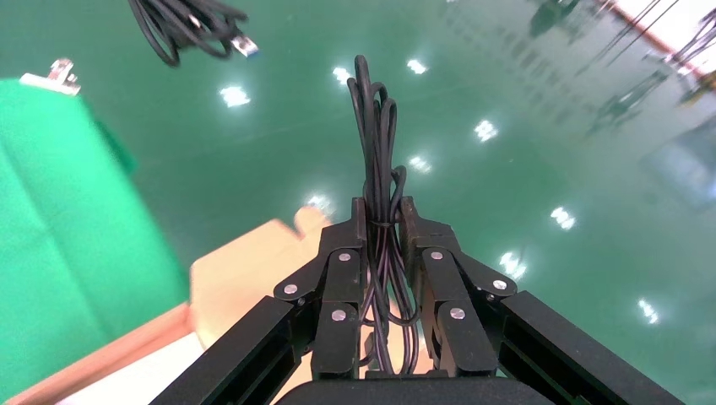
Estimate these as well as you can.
Question: Of point (592, 386) and point (44, 326), which one is farther from the camera?
Answer: point (44, 326)

Question: Do you think point (36, 388) or point (498, 331) is closer to the camera?
Answer: point (498, 331)

Question: Which of the two, point (31, 339) or point (100, 259), is further from the camera?
Answer: point (100, 259)

